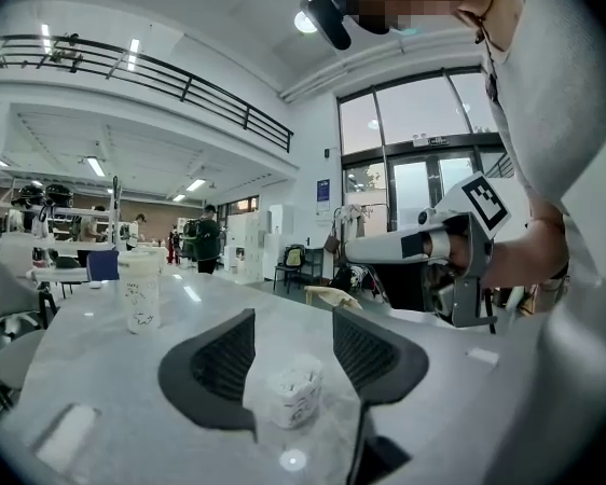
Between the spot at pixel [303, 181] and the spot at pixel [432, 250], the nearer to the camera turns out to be the spot at pixel [432, 250].
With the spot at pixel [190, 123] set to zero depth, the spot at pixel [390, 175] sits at 3 feet.
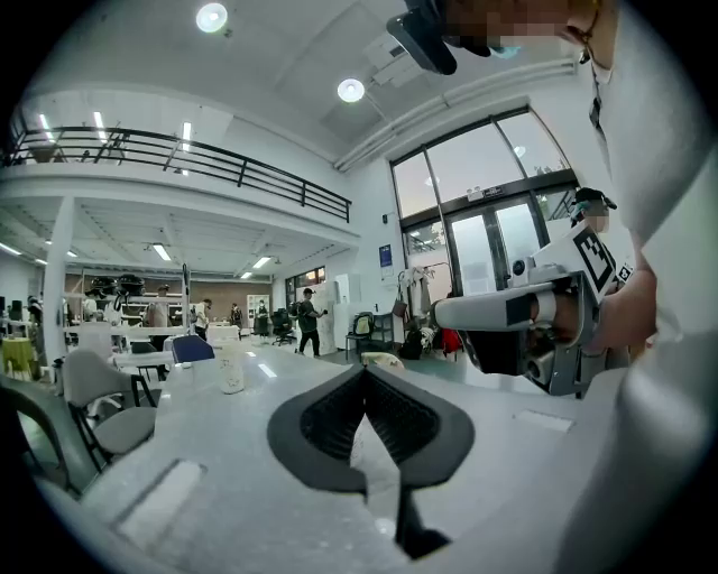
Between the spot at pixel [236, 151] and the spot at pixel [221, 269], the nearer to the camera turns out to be the spot at pixel [236, 151].
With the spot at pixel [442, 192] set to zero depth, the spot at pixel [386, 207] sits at 2 feet.
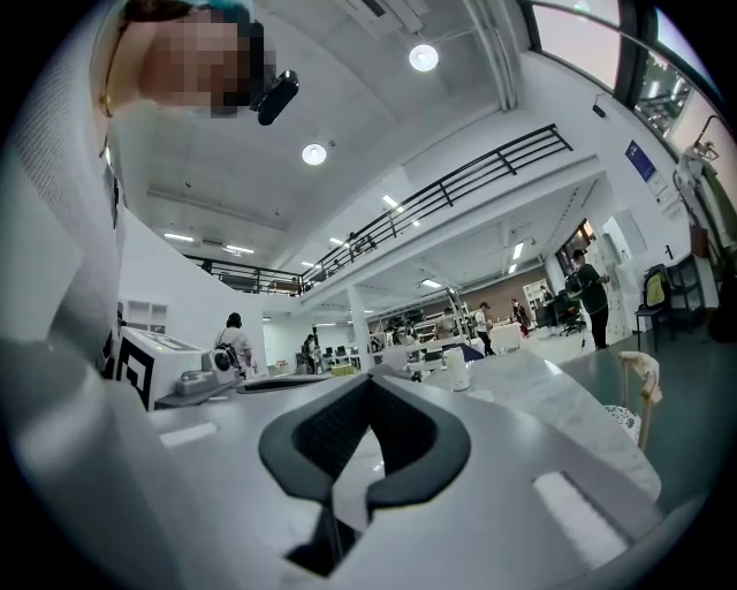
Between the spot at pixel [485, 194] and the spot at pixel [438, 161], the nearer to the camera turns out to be the spot at pixel [485, 194].
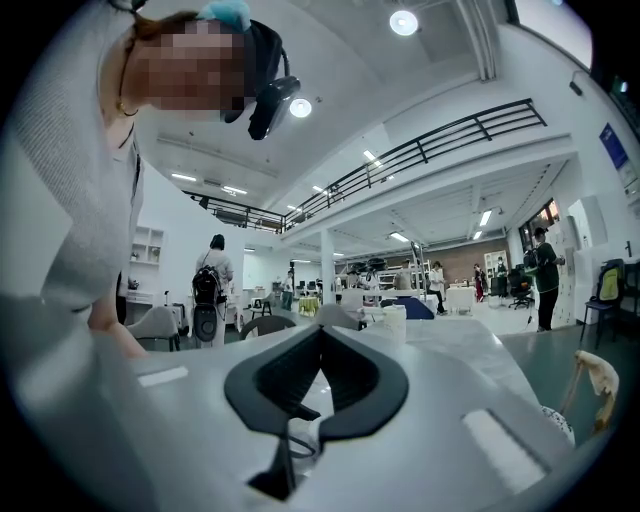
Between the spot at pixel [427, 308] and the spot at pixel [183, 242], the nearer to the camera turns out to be the spot at pixel [427, 308].
